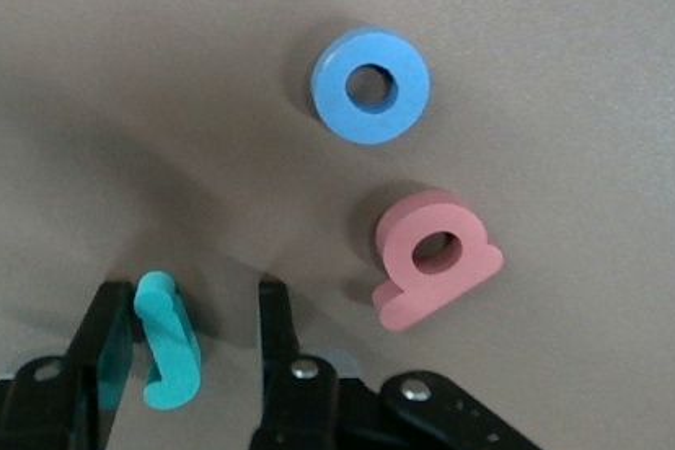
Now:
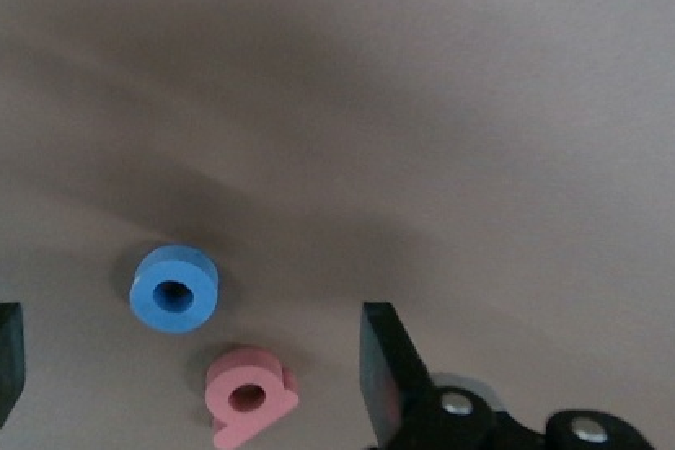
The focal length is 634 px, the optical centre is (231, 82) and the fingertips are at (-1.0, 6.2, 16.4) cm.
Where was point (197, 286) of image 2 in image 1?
[406, 74]
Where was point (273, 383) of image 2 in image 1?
[474, 234]
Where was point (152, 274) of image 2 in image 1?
[350, 51]
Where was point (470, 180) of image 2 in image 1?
out of view
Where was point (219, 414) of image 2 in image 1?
[396, 275]
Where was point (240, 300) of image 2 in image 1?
[439, 122]
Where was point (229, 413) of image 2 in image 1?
[409, 273]
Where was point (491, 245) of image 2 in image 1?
out of view
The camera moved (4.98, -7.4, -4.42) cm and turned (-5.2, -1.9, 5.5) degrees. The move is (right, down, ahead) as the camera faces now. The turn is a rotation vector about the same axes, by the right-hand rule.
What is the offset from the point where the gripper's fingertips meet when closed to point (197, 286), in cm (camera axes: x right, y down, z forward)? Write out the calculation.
Match in image 1: (406, 74)
Lens distortion: small
Without the rotation = (406, 74) rotated by (5.2, 1.9, -5.5) degrees = (426, -2)
Disparity in y = -2 − 286 = -288 px
Pixels from centre = -2 − 82 = -84 px
Depth = (focal length × move down − pixels from centre × move ahead) ÷ disparity = (634 × (-7.4) − (-84) × (-4.42)) ÷ (-288) = (-4691.6 − 371.28) ÷ (-288) = -5062.88 ÷ (-288) = 17.6 cm
Right of the camera = (x − centre x) × depth ÷ focal length = (197 − 231) × 17.6 ÷ 634 = -0.9 cm
Down from the camera = (y − centre y) × depth ÷ focal length = (286 − 82) × 17.6 ÷ 634 = 5.7 cm
From the fingertips = (right, down, depth) − fingertips = (-0.9, 5.7, 17.6) − (-1.0, 6.2, 16.4) = (0.1, -0.5, 1.2) cm
Would closing now pinch that exact spot? maybe
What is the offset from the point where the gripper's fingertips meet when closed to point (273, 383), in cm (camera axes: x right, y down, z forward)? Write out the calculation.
Match in image 1: (474, 234)
Lens distortion: small
Without the rotation = (474, 234) rotated by (5.2, 1.9, -5.5) degrees = (505, 151)
Disparity in x = 505 − 273 = 232 px
Pixels from centre = 505 − 231 = 274 px
Depth = (focal length × move right − pixels from centre × move ahead) ÷ disparity = (634 × 4.98 − 274 × (-4.42)) ÷ 232 = (3157.32 − (-1211.08)) ÷ 232 = 4368.4 ÷ 232 = 18.8 cm
Right of the camera = (x − centre x) × depth ÷ focal length = (273 − 231) × 18.8 ÷ 634 = 1.2 cm
Down from the camera = (y − centre y) × depth ÷ focal length = (383 − 82) × 18.8 ÷ 634 = 8.9 cm
From the fingertips = (right, down, depth) − fingertips = (1.2, 8.9, 18.8) − (-1.0, 6.2, 16.4) = (2.2, 2.7, 2.4) cm
Would closing now pinch that exact spot? no
